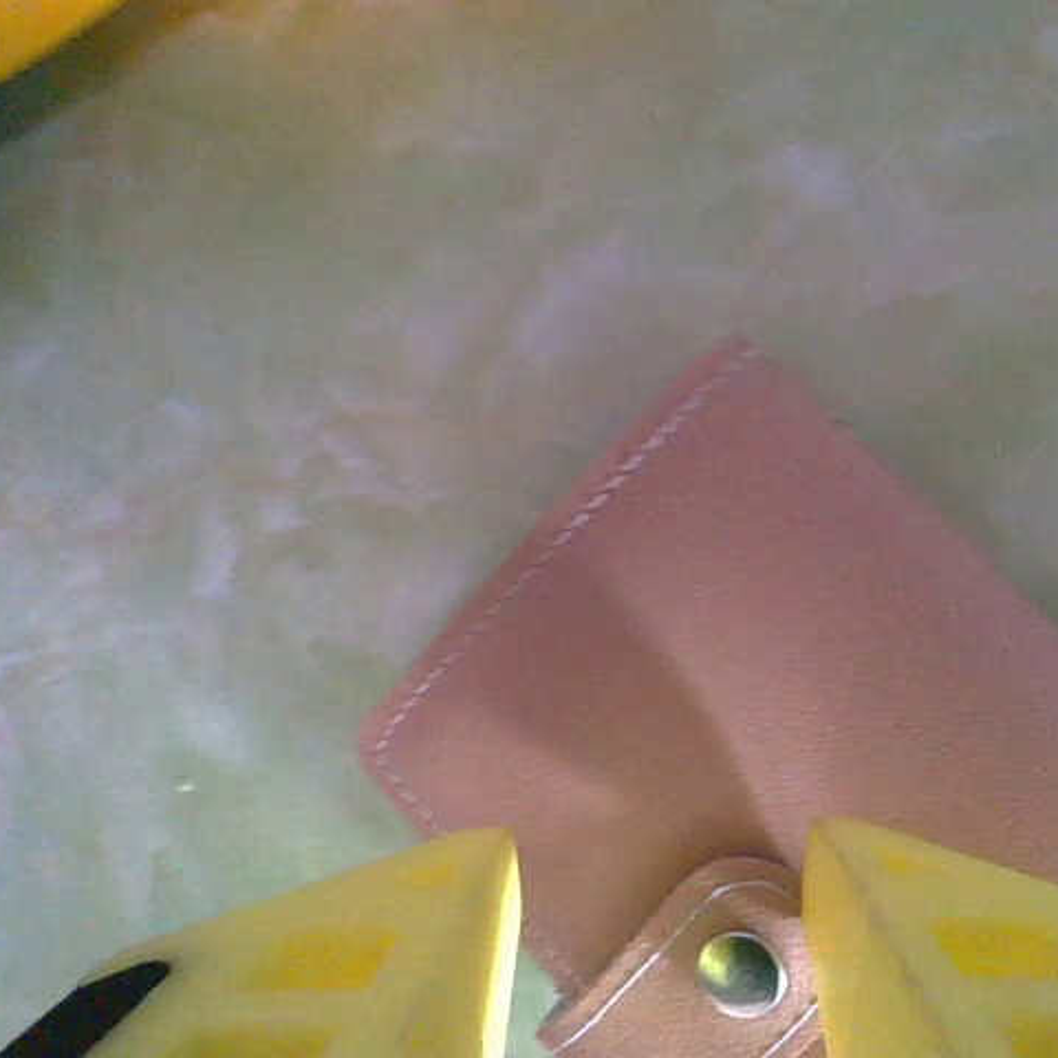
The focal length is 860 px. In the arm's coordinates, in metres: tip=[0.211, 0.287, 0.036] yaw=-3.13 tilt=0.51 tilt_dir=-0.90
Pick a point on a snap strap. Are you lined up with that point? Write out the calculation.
Snap strap: at (741, 970)
Where the gripper would land: (686, 838)
Error right in the image ≈ 0.007 m
Error up in the image ≈ -0.014 m
Image right, in the arm's axes = (cos(yaw), sin(yaw)) = (cos(-3.13), sin(-3.13)) = (-1.000, -0.012)
Image up, in the arm's axes = (-sin(yaw), cos(yaw)) = (0.012, -1.000)
Move = error right × image right + error up × image up = 0.007 × (-1.000, -0.012) + (-0.014) × (0.012, -1.000) = (-0.007, 0.014) m
Target = tip + move = (0.211, 0.287) + (-0.007, 0.014) = (0.204, 0.301) m
Distance to move = √((-0.007)² + 0.014²) = 0.016 m
Lined up (within 0.02 m)? 0.016 < 0.02, so yes
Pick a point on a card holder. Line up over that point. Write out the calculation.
Card holder: at (818, 640)
Where the gripper would land: (686, 838)
Error right in the image ≈ 0.015 m
Error up in the image ≈ 0.024 m
Image right, in the arm's axes = (cos(yaw), sin(yaw)) = (cos(-3.13), sin(-3.13)) = (-1.000, -0.012)
Image up, in the arm's axes = (-sin(yaw), cos(yaw)) = (0.012, -1.000)
Move = error right × image right + error up × image up = 0.015 × (-1.000, -0.012) + 0.024 × (0.012, -1.000) = (-0.015, -0.024) m
Target = tip + move = (0.211, 0.287) + (-0.015, -0.024) = (0.196, 0.263) m
Distance to move = √((-0.015)² + (-0.024)²) = 0.028 m
Lined up before moving (within 0.02 m)? 0.028 ≥ 0.02, so no
